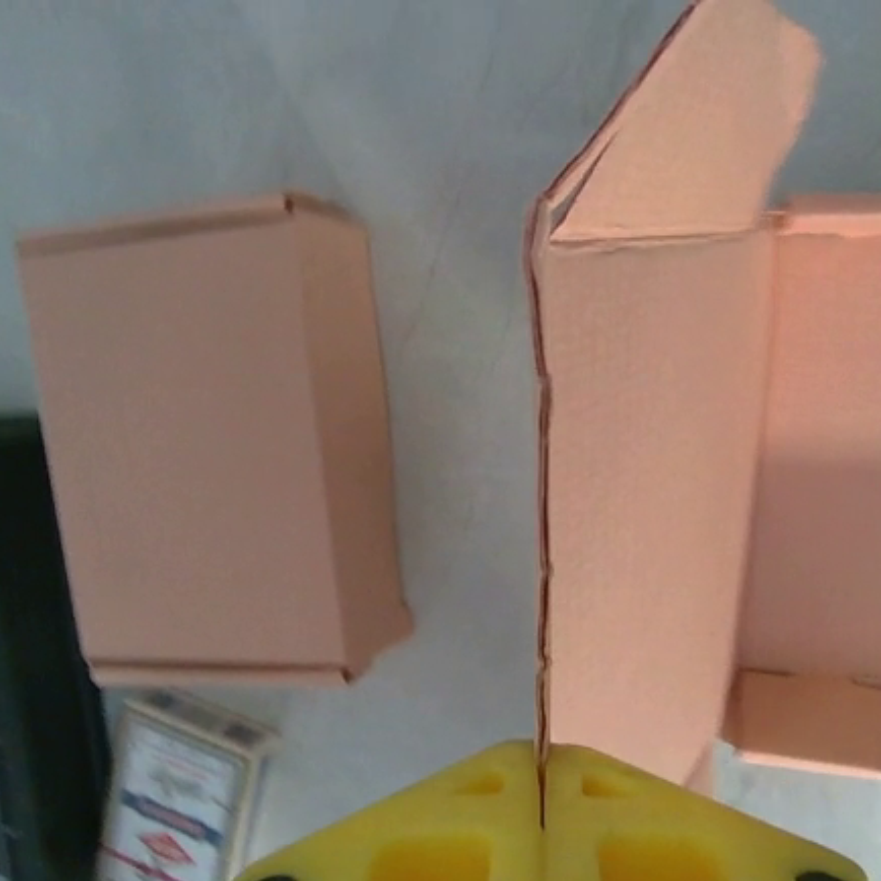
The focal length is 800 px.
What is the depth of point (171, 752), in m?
0.31
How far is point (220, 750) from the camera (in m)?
0.30
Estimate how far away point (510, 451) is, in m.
0.27
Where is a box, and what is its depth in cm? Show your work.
Pixel: (206, 340)
Endpoints: (187, 212), (248, 679)
Span in pixels = √((248 − 187)² + (679 − 212)²) = 471 px
Actual span ≈ 15.0 cm
Depth = focal length × actual span / span in pixels = 800 × 15.0 / 471 = 25.5 cm
